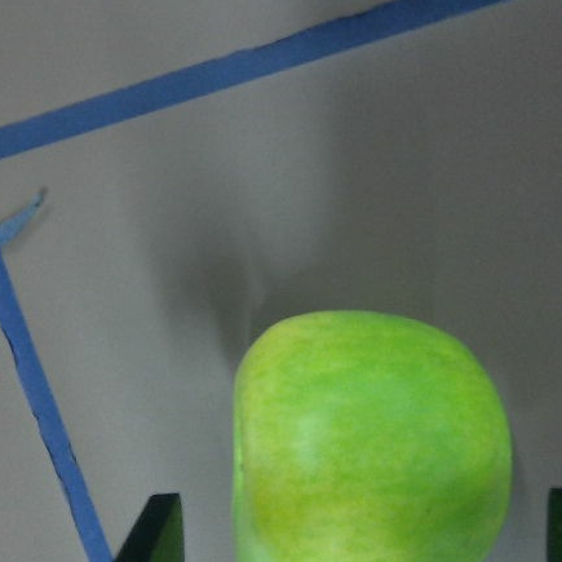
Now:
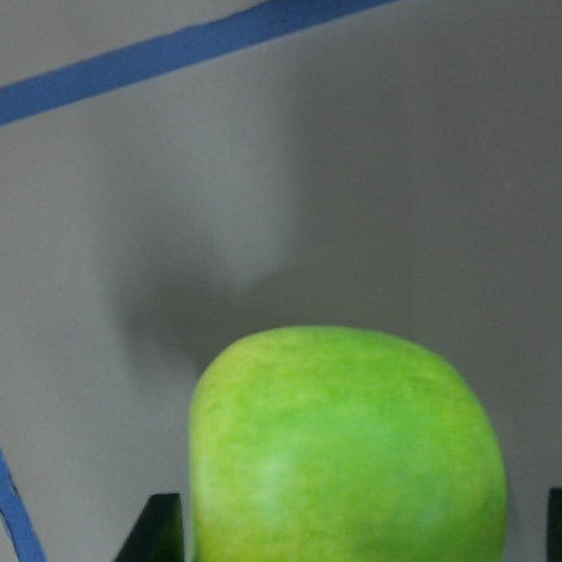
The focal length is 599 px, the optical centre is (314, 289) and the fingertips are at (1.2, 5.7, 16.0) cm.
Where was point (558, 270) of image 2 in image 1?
out of view
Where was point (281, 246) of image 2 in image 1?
[314, 242]
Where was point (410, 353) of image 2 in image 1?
[428, 332]
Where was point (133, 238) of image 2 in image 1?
[185, 235]
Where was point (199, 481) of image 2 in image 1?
[248, 435]
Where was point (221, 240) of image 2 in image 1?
[262, 237]
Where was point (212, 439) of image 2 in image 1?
[259, 400]
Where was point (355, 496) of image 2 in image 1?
[380, 447]
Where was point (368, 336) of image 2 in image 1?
[392, 318]
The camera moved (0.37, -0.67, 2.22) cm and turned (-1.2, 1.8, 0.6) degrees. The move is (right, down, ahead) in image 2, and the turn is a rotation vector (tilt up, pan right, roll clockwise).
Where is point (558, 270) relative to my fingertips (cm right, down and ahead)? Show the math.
Match in image 1: out of view, so can't triangulate
Depth by eye ≈ 17.2 cm
Right of the camera = (x - centre x) × depth / focal length = (558 - 314) × 17.2 / 599 = 7.0 cm
Down from the camera = (y - centre y) × depth / focal length = (270 - 289) × 17.2 / 599 = -0.5 cm
From the fingertips = (right, down, depth) - fingertips = (7.0, -0.5, 17.2) - (1.2, 5.7, 16.0) = (5.8, -6.2, 1.2) cm
Between the fingers? no
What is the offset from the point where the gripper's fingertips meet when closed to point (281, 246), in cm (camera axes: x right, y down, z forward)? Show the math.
Match in image 1: (314, 242)
Lens distortion: small, but the parallax is too slight for a reliable depth
Depth by eye ≈ 17.4 cm
Right of the camera = (x - centre x) × depth / focal length = (281 - 314) × 17.4 / 599 = -1.0 cm
Down from the camera = (y - centre y) × depth / focal length = (246 - 289) × 17.4 / 599 = -1.2 cm
From the fingertips = (right, down, depth) - fingertips = (-1.0, -1.2, 17.4) - (1.2, 5.7, 16.0) = (-2.2, -6.9, 1.4) cm
Between the fingers? no
